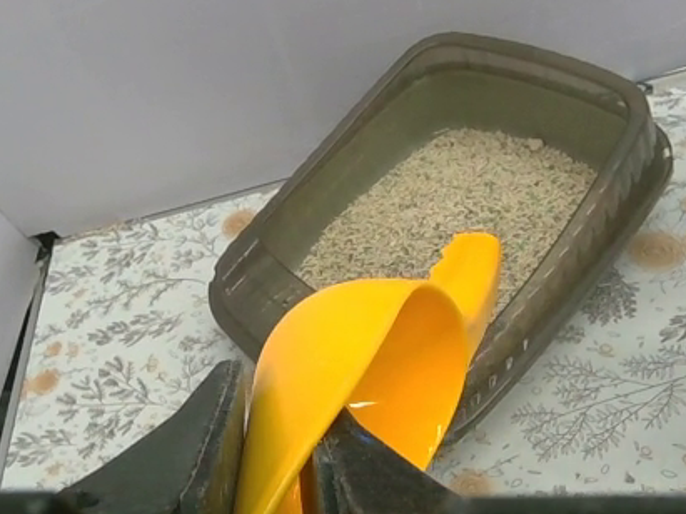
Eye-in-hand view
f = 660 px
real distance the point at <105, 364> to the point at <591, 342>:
0.439 metres
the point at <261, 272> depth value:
0.537 metres
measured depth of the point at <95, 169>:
0.710 metres
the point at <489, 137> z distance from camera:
0.669 metres
